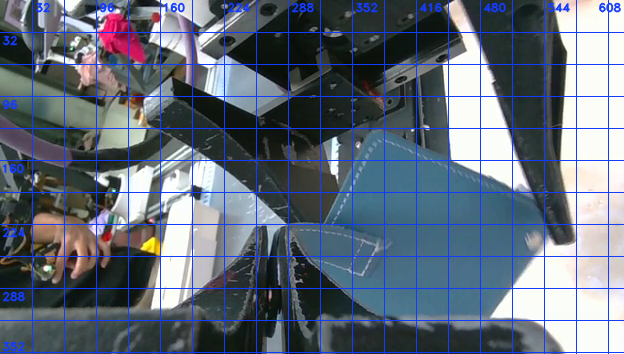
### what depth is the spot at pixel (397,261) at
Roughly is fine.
17 cm.

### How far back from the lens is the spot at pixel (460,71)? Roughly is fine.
Maybe 43 cm.

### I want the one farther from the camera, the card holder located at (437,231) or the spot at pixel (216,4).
My answer is the card holder located at (437,231).

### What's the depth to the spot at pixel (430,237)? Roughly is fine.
About 17 cm.

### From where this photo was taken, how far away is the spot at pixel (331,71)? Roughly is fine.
Maybe 16 cm.

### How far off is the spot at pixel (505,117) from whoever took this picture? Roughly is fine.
About 12 cm.

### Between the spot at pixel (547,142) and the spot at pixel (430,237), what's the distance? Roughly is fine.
The distance is about 6 cm.

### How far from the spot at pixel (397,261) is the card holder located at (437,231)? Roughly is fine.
Just about 2 cm.

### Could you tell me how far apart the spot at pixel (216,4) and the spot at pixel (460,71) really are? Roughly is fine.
My estimate is 36 cm.

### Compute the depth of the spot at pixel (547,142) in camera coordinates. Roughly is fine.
It's about 12 cm away.

